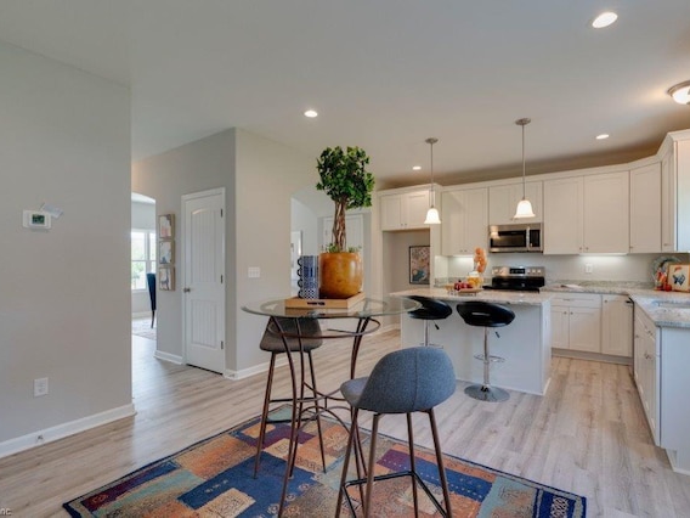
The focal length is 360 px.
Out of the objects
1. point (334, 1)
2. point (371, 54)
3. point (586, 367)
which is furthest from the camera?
point (586, 367)

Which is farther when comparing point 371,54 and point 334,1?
point 371,54

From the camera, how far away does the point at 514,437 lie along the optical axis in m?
2.60

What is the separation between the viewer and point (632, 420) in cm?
282

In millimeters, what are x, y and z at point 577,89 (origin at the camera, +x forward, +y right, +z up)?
(3039, 1997, 1452)

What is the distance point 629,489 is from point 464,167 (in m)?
4.56

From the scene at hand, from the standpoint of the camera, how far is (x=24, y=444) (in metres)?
2.55

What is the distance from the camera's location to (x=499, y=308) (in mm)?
3183

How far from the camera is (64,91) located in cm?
282

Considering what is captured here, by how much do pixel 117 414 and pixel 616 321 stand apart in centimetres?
533

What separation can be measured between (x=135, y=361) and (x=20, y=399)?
228 centimetres

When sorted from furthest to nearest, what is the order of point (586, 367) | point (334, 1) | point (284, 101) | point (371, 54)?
point (586, 367) > point (284, 101) > point (371, 54) > point (334, 1)

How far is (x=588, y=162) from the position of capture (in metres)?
5.15

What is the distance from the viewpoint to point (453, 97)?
325 cm

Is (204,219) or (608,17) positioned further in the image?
(204,219)

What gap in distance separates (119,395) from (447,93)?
3.80 m

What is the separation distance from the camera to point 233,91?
3193 mm

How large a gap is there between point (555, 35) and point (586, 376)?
345cm

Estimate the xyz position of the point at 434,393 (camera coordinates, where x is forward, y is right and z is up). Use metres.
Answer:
(1.45, 0.36, -0.54)

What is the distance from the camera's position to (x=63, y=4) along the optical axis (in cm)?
216

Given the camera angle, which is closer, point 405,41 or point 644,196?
point 405,41

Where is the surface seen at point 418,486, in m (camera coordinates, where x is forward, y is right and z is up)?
(2.06, 0.42, -1.30)

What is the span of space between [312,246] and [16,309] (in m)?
5.05
